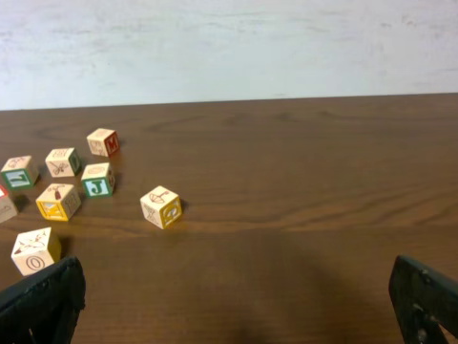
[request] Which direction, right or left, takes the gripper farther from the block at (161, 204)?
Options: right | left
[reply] right
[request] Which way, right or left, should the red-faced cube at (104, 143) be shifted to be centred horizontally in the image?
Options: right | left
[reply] right
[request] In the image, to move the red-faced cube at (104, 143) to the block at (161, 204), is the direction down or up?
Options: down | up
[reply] down
